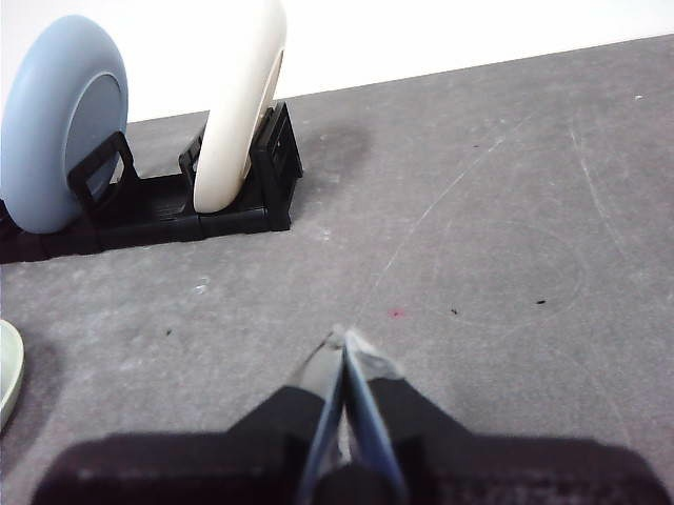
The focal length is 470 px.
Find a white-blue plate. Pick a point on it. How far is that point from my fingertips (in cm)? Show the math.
Where the fingertips would meet: pixel (344, 342), depth ≈ 13.4 cm
White-blue plate: pixel (68, 95), depth ≈ 36.7 cm
Ahead = object depth − fingertip depth = 36.7 − 13.4 = 23.3 cm
Right of the fingertips ≈ -21.2 cm
Down from the fingertips ≈ -14.6 cm
Straight-line distance = √(ahead² + right² + down²) = √(23.3² + (-21.2)² + (-14.6)²) = 34.7 cm
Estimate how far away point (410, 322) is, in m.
0.300
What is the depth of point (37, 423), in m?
0.284
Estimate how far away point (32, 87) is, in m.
0.335
